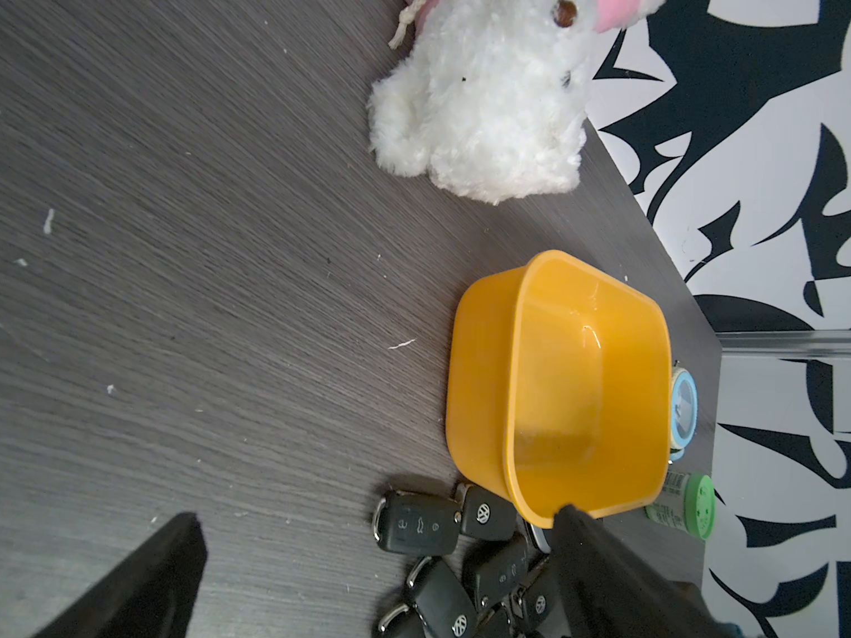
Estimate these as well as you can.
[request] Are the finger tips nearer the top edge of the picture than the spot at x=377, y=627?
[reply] yes
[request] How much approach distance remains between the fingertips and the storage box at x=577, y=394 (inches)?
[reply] 9.2
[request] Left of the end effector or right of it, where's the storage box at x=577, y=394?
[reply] right
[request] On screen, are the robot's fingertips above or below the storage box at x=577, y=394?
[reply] below
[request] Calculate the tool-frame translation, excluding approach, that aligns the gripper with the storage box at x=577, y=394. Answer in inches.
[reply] 7.9 right / 5.3 down
